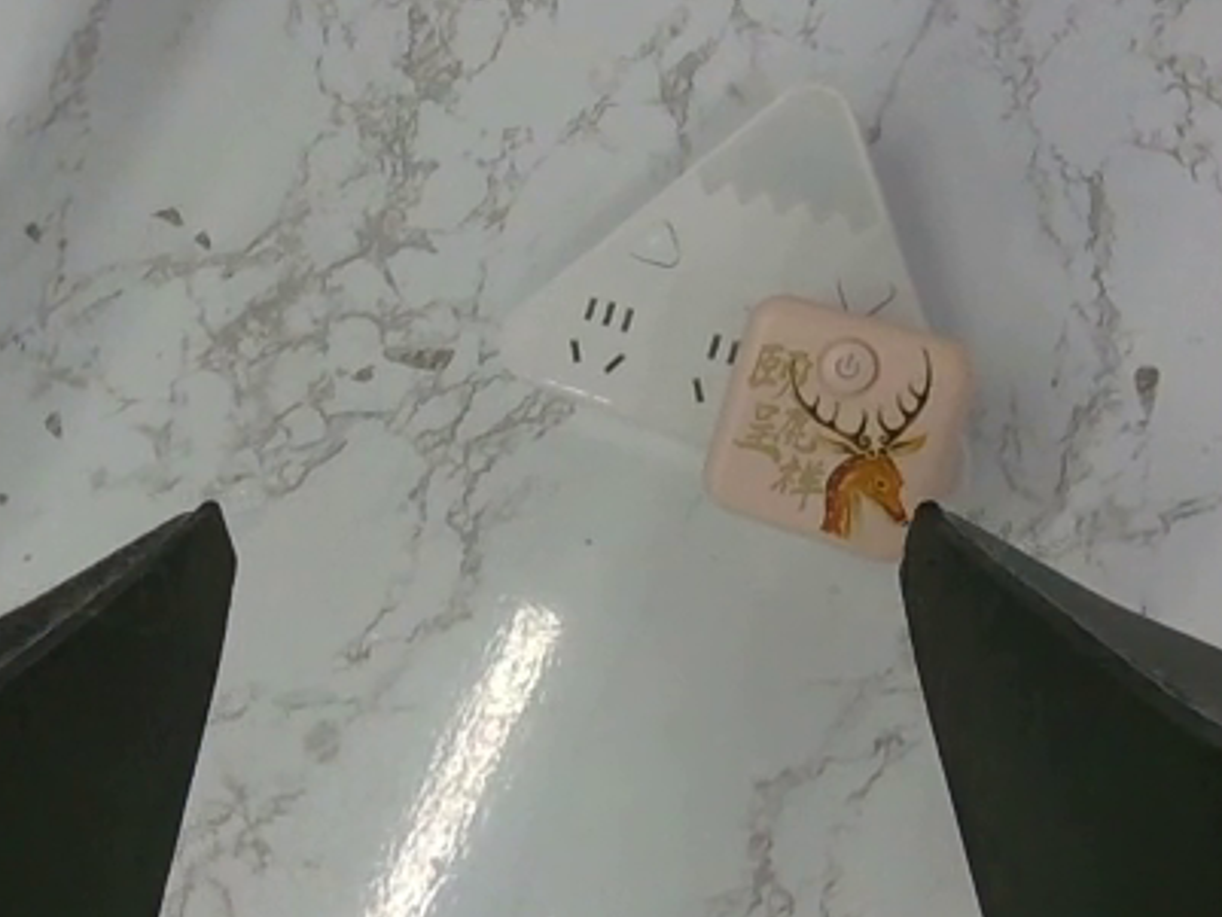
**Would a ruler show the deer adapter as wider than 10 cm? Return a boolean.**
False

